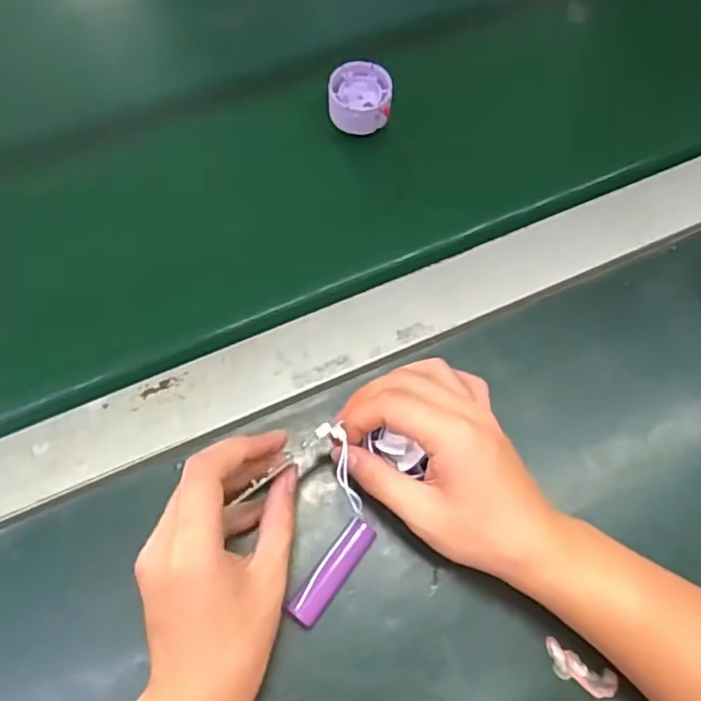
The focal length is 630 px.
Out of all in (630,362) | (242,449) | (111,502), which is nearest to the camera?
(242,449)

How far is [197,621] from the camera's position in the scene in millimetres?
296

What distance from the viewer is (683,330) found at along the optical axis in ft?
1.445

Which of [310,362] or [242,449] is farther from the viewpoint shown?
[310,362]

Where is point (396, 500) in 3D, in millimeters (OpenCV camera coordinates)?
(26, 83, 351)

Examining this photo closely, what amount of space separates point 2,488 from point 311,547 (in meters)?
0.193

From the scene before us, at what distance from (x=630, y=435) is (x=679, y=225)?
164mm

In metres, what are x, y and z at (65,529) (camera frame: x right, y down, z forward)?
(-0.173, 0.108, 0.383)

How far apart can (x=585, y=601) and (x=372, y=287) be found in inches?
9.28

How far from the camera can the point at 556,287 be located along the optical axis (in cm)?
44.4

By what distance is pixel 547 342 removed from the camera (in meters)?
0.436

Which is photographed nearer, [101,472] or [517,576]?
[517,576]

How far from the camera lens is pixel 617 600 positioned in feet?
1.061

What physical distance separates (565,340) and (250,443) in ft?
0.764

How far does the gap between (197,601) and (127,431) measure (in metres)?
0.141

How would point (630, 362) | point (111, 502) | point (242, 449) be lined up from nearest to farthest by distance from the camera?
point (242, 449), point (111, 502), point (630, 362)

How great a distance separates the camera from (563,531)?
33.7cm

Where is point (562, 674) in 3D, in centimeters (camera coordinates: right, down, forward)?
(12.3, 18.7, 36.6)

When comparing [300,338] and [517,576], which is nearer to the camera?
[517,576]

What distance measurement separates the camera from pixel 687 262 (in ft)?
1.506

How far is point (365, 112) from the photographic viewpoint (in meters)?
0.465

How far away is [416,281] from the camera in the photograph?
1.465 feet

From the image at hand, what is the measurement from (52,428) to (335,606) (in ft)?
0.688
